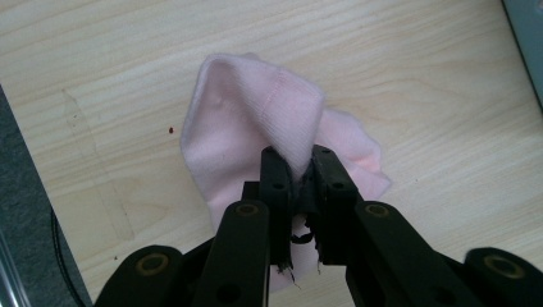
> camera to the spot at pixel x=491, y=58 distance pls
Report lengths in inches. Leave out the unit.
6.3
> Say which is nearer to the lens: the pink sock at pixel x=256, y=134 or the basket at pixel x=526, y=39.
pink sock
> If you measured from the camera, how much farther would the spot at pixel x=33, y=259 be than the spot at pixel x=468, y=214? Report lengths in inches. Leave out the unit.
24.4
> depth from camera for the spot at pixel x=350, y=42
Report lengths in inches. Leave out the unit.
6.2
